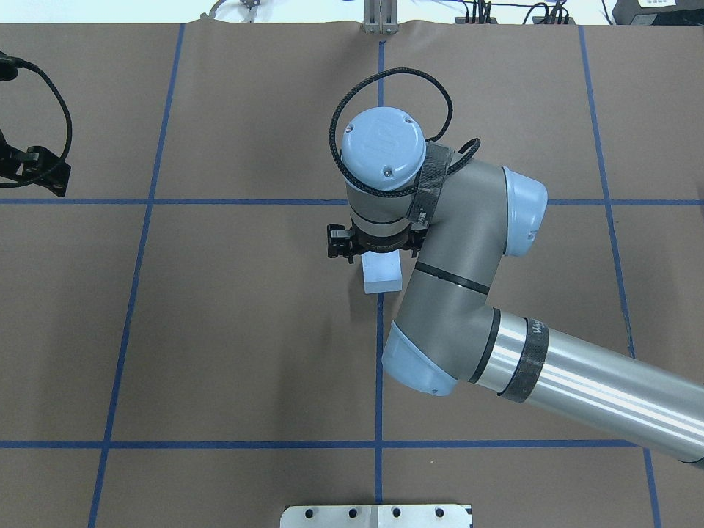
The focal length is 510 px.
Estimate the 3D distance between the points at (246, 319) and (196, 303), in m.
0.085
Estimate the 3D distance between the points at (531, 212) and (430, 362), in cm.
16.1
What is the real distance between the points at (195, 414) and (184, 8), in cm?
94.3
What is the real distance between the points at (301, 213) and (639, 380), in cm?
60.8
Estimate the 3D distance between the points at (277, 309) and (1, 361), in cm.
42.6
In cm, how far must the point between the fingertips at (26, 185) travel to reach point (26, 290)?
24.8
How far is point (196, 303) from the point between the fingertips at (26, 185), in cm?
28.2
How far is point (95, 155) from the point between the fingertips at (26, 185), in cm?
28.5
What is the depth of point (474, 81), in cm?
99.1
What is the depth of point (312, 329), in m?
0.818
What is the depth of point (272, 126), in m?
0.949
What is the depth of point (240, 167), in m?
0.925
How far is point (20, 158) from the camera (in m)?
0.574
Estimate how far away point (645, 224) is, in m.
0.892
